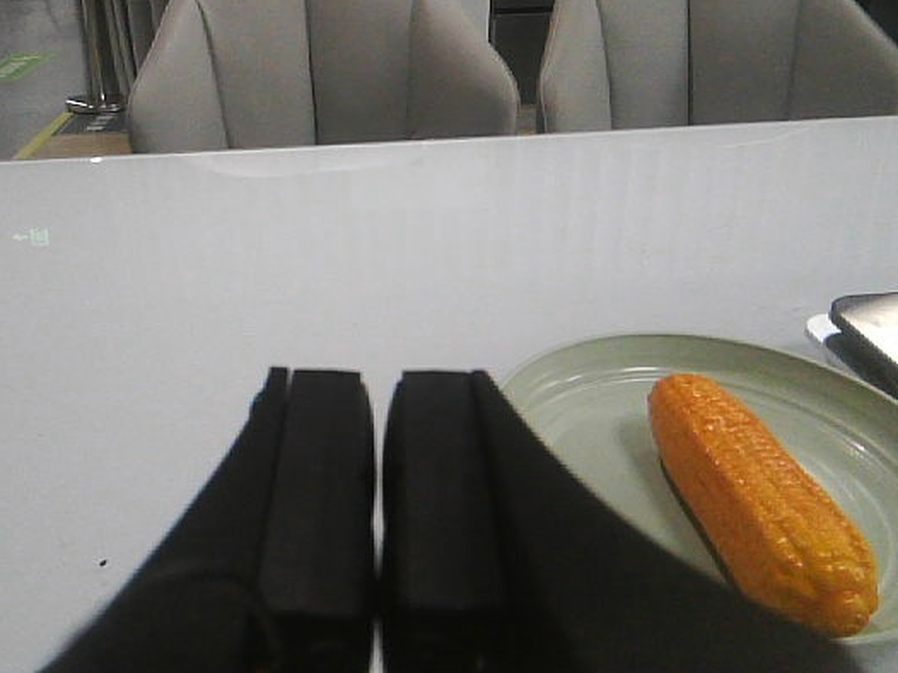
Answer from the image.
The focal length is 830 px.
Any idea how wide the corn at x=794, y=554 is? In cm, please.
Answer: 4.5 cm
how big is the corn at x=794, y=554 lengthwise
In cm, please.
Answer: 12.3 cm
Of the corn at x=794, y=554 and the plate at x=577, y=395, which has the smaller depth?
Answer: The corn
